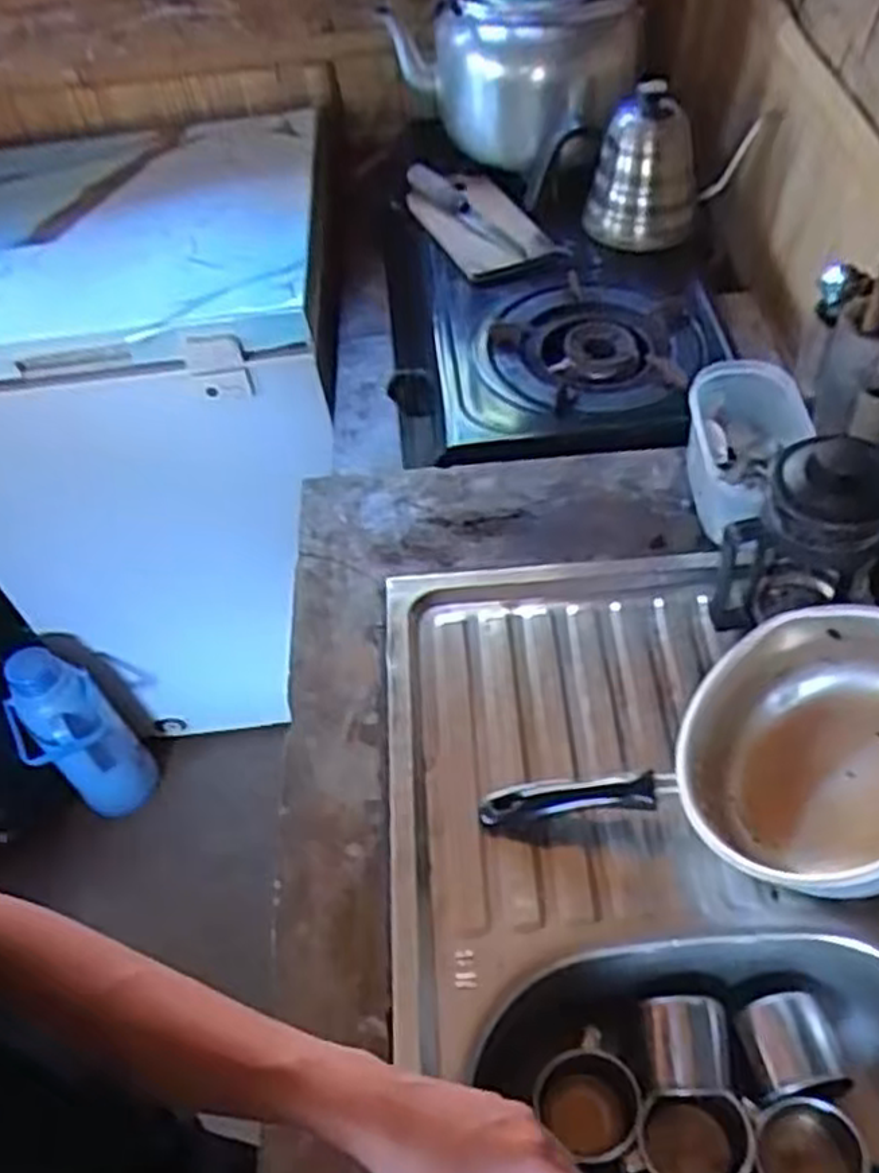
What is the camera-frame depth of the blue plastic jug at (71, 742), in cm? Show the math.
Edge pixels: (8, 657), (132, 814)
Physical span across the view ≈ 34.4 cm
Span in pixels = √((132 - 8)² + (814 - 657)²) = 200 px
Focal length ≈ 930 px
Distance = focal length · physical span / span in pixels = 930 · 34.4 / 200 = 160.0 cm
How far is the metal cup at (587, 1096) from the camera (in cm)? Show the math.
Edge pixels: (554, 1057), (631, 1148)
Physical span across the view ≈ 8.3 cm
Span in pixels = √((631 - 554)² + (1148 - 1057)²) = 119 px
Distance = focal length · physical span / span in pixels = 930 · 8.3 / 119 = 64.9 cm
